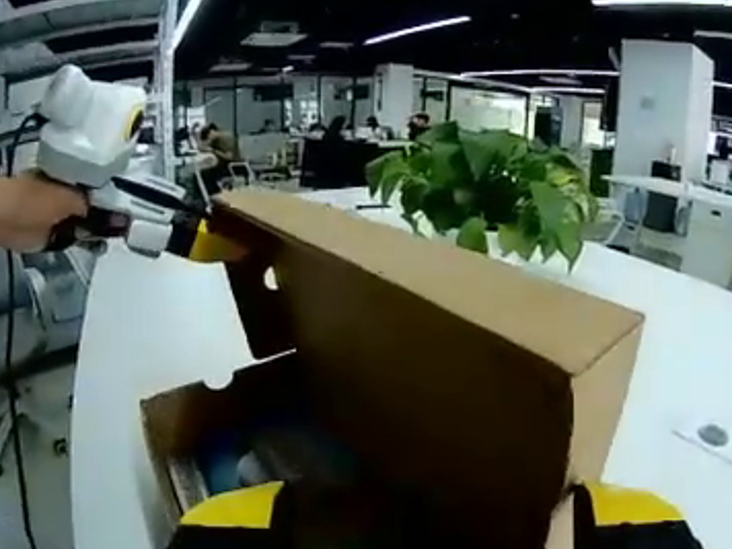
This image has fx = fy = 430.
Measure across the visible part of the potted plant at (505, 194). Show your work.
True size ≈ 38.3 cm
Edge pixels: (372, 161), (596, 217)
Size in the image = √((596 − 372)² + (217 − 161)²) = 231 px
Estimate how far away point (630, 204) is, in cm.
441.1
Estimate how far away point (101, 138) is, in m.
0.210
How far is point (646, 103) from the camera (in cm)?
465.7
